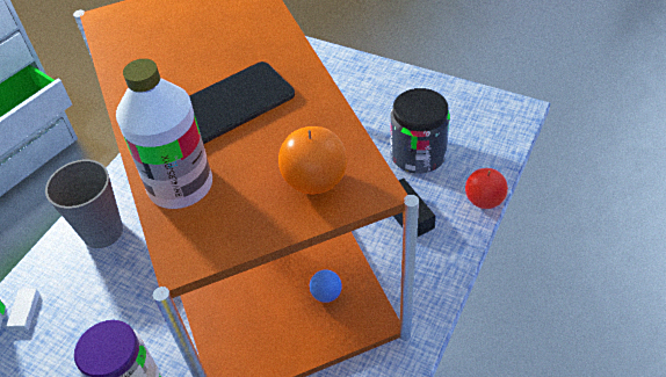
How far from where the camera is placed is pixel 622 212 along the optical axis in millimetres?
1843

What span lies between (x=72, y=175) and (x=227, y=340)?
0.336m

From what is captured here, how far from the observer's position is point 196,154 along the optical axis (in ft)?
2.181

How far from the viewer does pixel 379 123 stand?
3.783ft

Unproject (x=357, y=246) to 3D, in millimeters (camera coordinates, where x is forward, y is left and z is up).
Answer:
(980, -35, -82)

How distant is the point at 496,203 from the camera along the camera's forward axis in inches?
39.26

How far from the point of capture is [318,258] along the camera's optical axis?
97.1 centimetres

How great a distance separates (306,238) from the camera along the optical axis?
0.664 meters

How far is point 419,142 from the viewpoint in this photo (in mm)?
1016

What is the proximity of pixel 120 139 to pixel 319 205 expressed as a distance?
0.811 ft

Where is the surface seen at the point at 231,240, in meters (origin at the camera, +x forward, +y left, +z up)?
(0.667, 0.098, -0.051)

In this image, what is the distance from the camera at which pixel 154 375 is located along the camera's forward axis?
0.813 meters

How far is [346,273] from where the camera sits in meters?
0.953

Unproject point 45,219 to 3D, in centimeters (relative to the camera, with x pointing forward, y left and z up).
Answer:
(194.1, 81.4, -8.9)
